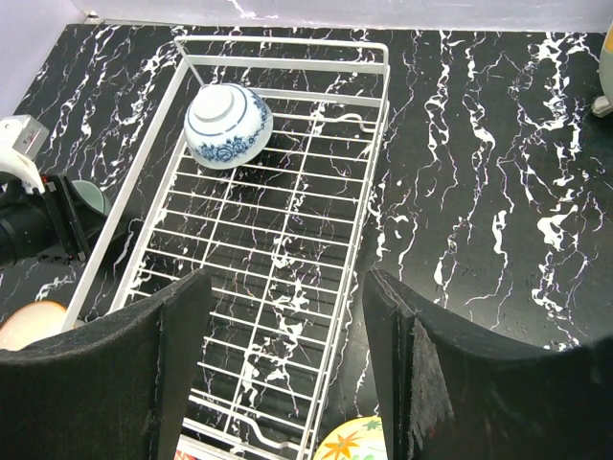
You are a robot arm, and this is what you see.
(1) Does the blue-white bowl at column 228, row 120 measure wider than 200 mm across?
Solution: No.
